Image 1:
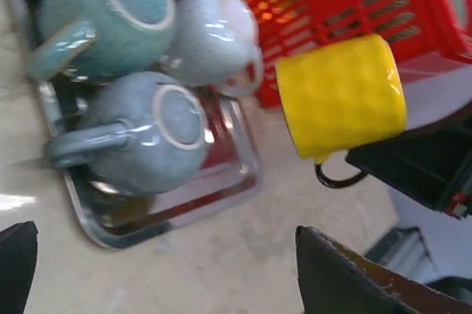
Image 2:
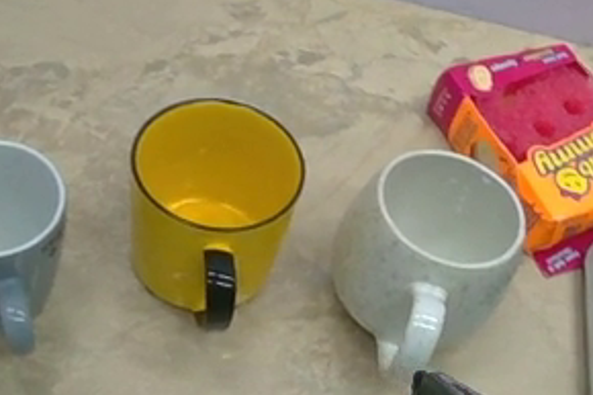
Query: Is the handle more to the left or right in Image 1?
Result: left
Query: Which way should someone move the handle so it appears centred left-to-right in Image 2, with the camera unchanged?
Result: left
